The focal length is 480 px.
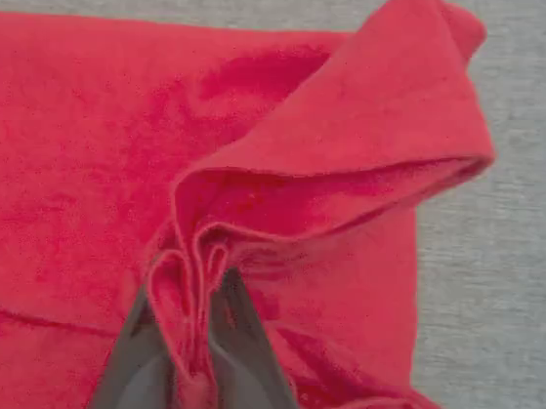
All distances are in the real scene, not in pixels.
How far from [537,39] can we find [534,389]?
103 mm

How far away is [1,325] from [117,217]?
51mm

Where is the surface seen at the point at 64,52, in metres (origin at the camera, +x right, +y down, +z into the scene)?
(-0.067, -0.050, 0.150)

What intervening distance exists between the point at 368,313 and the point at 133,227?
0.239 feet

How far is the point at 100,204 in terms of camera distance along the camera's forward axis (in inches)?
5.75

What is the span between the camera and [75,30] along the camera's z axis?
0.15m

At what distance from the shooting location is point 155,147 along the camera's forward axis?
14.9 cm

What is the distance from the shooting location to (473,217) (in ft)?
0.50

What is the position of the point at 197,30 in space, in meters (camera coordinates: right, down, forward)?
(-0.024, -0.056, 0.156)

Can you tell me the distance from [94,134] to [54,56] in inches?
1.19

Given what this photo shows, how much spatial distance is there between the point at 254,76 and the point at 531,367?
114 mm

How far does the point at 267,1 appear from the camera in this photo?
0.16m

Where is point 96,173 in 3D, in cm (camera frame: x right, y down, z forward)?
(-5.6, -1.0, 14.7)

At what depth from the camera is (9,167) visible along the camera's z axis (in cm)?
14.6

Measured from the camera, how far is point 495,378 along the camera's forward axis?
145 mm

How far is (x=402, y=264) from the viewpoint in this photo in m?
0.15

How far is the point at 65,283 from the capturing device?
139mm
